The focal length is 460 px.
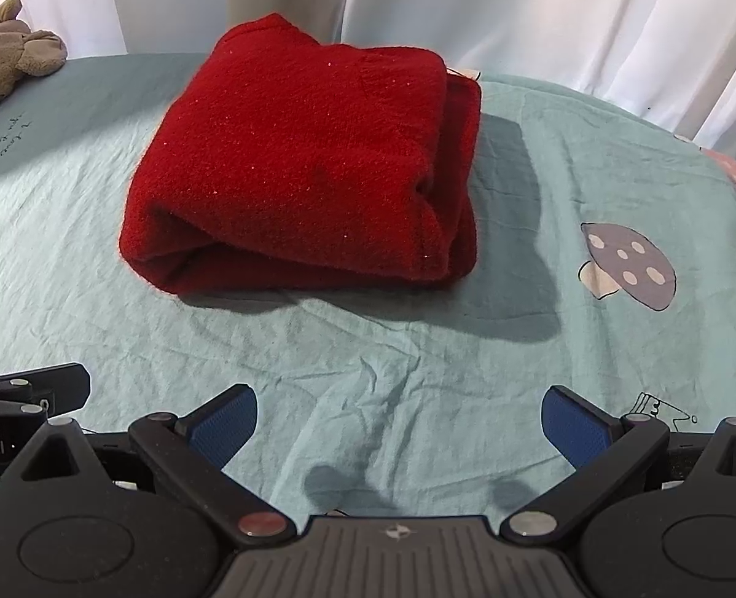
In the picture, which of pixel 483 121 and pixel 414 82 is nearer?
pixel 414 82

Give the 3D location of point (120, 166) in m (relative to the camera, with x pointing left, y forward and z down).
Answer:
(0.235, 0.374, -0.122)

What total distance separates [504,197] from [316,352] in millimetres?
201

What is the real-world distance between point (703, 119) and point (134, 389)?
2.300ft

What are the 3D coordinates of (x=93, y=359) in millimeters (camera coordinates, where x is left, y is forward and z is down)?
(187, 271, 42)

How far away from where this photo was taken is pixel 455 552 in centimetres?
5.2

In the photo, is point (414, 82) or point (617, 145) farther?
point (617, 145)

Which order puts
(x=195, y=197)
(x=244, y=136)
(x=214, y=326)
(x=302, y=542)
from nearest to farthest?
(x=302, y=542) → (x=195, y=197) → (x=244, y=136) → (x=214, y=326)

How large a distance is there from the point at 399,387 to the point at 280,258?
10.1cm

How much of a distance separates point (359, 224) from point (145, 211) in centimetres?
12.5

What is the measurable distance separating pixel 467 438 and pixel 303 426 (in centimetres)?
9.4

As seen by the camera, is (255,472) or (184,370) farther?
(184,370)

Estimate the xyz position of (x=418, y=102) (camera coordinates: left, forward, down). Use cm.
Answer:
(-3.2, 28.6, -13.1)

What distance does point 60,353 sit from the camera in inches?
10.65

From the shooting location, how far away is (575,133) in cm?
41.5

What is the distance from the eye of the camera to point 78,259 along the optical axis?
315 mm

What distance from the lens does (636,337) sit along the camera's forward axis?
29.1cm

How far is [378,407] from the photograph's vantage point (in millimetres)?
259

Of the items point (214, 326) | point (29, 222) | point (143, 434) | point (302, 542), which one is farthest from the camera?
point (29, 222)

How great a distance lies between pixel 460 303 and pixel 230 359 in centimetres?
15.4

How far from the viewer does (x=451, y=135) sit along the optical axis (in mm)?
304

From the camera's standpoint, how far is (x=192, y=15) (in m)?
0.471

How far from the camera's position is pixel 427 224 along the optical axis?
0.227 meters
